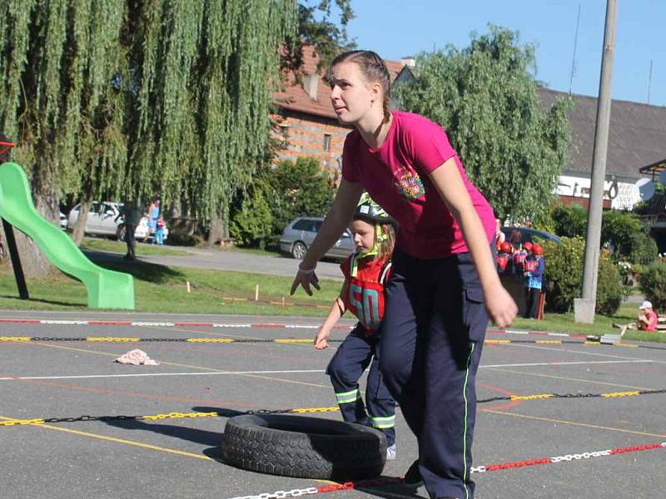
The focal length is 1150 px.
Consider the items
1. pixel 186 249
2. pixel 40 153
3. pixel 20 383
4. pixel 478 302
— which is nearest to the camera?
pixel 478 302

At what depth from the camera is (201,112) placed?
24.3 m

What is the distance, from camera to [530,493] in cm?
586

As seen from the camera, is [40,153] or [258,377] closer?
[258,377]

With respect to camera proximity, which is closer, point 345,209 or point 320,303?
point 345,209

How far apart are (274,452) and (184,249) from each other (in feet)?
130

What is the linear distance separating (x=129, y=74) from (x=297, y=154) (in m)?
41.1

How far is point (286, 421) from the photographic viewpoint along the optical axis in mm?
6469

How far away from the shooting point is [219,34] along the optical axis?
23.7m

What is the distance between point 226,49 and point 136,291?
553 cm

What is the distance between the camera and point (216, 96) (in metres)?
24.1

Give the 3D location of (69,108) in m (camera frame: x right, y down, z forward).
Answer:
(-5.05, -2.70, 22.09)

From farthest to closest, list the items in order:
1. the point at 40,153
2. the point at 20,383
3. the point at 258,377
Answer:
the point at 40,153 → the point at 258,377 → the point at 20,383

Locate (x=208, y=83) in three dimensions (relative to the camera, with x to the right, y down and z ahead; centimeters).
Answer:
(-260, -347, 2409)

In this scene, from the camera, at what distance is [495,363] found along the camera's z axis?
13.8m

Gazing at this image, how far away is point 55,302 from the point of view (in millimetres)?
19672

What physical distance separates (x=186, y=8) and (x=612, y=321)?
480 inches

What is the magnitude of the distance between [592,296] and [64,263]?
11415 mm

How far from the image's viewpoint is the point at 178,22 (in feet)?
75.7

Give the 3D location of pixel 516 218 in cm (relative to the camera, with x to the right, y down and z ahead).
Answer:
(759, -129, 4772)

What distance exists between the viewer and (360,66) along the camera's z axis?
16.8 feet

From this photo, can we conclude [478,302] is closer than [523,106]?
Yes

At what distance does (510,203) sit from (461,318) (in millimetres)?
43092
